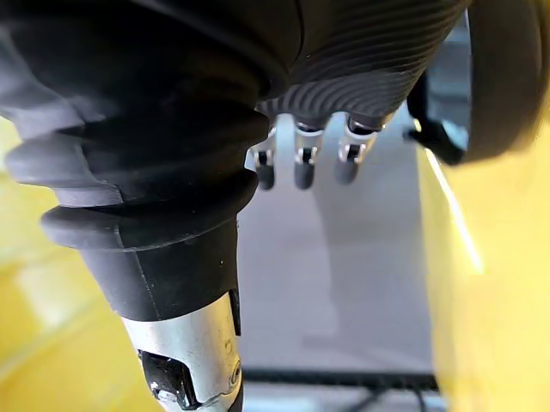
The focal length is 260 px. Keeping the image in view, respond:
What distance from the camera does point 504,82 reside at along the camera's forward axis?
0.637 feet

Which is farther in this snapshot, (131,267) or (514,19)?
(514,19)

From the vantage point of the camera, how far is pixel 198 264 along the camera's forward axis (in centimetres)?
7.1

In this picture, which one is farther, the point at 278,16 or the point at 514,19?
the point at 514,19

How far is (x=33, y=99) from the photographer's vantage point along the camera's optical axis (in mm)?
43

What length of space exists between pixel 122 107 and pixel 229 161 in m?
0.024

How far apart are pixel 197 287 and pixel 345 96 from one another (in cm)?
8.5

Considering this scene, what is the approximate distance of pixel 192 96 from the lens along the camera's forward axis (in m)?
0.050

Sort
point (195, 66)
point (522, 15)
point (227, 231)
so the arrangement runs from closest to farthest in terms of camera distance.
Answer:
point (195, 66) < point (227, 231) < point (522, 15)

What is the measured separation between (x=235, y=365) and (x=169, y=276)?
0.047 metres

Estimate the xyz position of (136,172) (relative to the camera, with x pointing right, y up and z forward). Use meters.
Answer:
(-0.026, 0.009, 0.051)

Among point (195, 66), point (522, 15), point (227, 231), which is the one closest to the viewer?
point (195, 66)

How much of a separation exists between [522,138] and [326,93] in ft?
0.758

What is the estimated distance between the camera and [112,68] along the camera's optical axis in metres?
0.041

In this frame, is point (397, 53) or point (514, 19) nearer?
point (397, 53)

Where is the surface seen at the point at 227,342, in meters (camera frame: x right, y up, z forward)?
(-0.014, -0.042, 0.087)

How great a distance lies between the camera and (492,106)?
205 mm

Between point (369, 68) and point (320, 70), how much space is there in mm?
17

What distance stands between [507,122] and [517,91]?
0.026m

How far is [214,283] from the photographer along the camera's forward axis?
0.076 meters

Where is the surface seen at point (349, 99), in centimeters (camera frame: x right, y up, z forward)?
(3.1, 4.5, 9.9)

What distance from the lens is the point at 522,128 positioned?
0.213 m

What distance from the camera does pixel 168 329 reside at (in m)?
0.075
